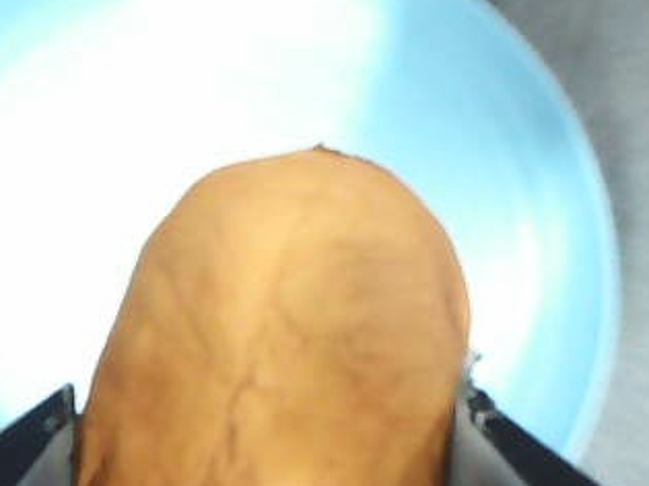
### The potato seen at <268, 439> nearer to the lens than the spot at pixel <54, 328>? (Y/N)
Y.

